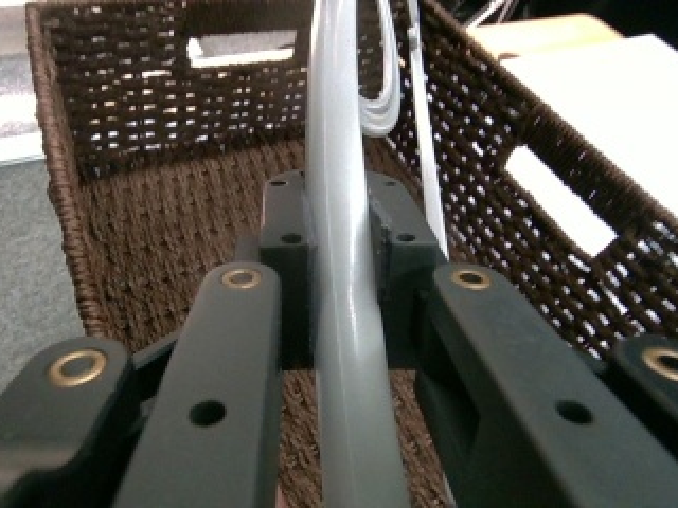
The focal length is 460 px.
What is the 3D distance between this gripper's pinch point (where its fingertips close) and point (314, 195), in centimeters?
0.9

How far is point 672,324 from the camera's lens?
0.248 m

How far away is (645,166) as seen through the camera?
0.484m

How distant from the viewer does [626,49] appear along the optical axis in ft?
2.123

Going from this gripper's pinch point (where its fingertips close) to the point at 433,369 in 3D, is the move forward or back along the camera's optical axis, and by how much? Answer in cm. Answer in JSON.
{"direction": "back", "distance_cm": 2.2}

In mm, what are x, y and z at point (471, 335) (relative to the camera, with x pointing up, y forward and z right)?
(-12, 69, 19)

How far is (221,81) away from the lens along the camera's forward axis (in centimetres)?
32.0

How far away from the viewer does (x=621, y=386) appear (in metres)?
0.067

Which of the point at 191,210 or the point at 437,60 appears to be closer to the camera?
the point at 191,210

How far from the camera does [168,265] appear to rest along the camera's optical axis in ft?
0.923

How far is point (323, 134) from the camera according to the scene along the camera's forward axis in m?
0.108

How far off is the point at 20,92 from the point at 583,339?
4.959 ft

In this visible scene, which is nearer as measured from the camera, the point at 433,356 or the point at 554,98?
the point at 433,356

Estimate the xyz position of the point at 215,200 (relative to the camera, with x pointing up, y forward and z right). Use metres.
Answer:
(0.038, 0.321, -0.089)

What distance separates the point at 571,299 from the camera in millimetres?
293

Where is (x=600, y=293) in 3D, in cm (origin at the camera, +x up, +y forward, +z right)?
(-2.3, 27.6, 15.0)

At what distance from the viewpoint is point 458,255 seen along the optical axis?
0.346 meters

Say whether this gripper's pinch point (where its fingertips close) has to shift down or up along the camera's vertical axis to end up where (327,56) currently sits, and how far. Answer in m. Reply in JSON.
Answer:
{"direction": "up", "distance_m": 0.047}

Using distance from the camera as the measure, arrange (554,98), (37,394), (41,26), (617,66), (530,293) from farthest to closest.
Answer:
1. (617,66)
2. (554,98)
3. (530,293)
4. (41,26)
5. (37,394)

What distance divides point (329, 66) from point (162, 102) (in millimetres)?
232

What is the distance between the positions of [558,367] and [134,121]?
1.045 ft

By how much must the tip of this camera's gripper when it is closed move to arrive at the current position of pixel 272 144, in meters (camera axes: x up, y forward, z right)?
(0.084, 0.261, -0.051)

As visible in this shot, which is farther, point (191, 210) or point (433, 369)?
point (191, 210)

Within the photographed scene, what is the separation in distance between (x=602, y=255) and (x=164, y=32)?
0.289 metres

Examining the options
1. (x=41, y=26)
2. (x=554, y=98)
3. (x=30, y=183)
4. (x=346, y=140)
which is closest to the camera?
(x=346, y=140)

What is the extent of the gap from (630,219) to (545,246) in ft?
0.182

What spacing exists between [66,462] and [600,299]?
0.959 ft
